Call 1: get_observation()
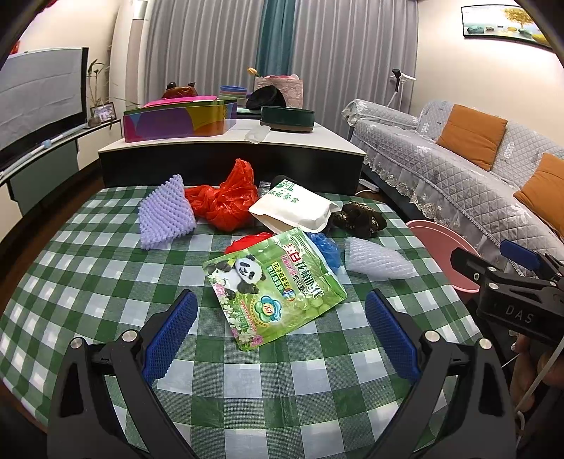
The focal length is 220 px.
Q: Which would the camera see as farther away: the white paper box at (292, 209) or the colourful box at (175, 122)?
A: the colourful box
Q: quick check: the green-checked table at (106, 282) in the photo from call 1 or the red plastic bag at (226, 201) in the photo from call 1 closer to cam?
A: the green-checked table
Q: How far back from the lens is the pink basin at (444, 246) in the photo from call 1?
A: about 47 centimetres
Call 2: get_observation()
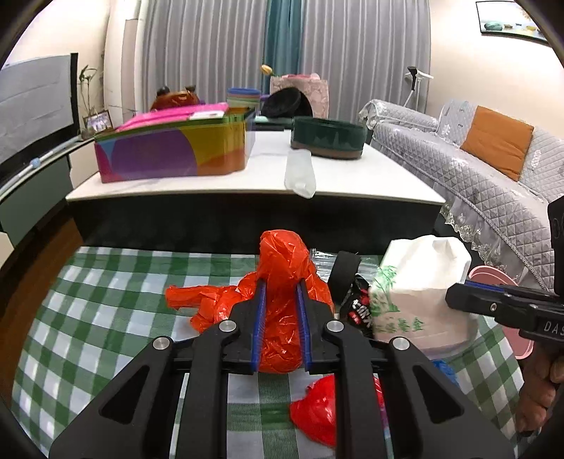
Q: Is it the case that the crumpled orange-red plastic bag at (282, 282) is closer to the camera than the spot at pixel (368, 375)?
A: no
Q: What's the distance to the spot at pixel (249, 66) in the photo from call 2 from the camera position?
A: about 153 centimetres
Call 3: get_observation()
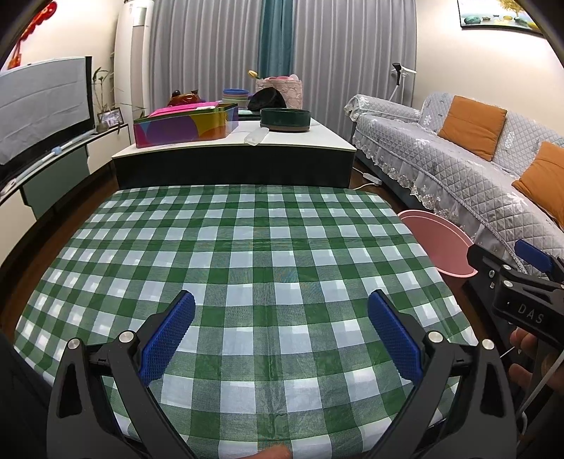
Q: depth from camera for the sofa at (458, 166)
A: about 60 centimetres
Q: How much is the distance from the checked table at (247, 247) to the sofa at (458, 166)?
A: about 83 centimetres
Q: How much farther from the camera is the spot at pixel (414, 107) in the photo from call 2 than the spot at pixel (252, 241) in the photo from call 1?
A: 140 centimetres
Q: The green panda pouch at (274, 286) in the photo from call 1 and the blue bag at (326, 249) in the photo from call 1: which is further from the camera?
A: the blue bag
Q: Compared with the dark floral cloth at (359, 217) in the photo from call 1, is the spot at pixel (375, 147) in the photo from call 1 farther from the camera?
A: yes
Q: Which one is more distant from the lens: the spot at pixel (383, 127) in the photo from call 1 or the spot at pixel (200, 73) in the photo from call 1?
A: the spot at pixel (200, 73) in the photo from call 1
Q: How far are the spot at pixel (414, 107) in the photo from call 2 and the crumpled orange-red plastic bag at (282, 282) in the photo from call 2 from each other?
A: about 241 centimetres
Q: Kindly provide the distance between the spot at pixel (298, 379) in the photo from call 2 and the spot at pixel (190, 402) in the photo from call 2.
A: about 15 centimetres
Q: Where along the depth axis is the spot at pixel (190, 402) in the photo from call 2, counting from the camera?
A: about 4 centimetres
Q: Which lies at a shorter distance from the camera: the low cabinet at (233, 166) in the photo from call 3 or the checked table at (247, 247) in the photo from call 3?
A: the checked table
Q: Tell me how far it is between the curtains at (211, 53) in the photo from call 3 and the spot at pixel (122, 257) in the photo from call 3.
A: about 228 centimetres
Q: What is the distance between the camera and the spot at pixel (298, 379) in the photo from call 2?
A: about 16 centimetres
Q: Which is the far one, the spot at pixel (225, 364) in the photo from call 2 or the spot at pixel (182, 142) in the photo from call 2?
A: the spot at pixel (182, 142) in the photo from call 2
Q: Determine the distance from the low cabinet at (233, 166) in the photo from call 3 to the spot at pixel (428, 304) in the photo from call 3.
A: about 44 centimetres
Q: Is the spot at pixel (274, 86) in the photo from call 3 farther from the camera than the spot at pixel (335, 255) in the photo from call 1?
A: yes
